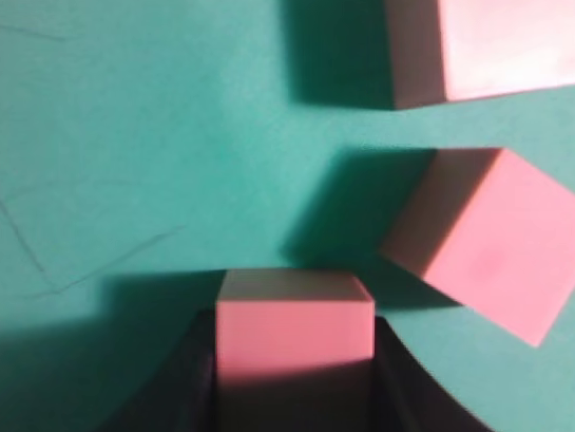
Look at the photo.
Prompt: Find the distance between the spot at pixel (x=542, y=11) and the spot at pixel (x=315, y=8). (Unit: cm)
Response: 4.9

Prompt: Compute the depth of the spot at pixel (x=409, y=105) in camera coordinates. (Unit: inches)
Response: 4.7

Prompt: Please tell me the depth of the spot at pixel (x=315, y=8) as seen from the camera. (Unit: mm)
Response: 121

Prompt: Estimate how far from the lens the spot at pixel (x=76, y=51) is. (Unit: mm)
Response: 117

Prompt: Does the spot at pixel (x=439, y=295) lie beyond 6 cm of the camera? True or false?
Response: true

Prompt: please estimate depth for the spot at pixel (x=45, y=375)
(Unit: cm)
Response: 12.6

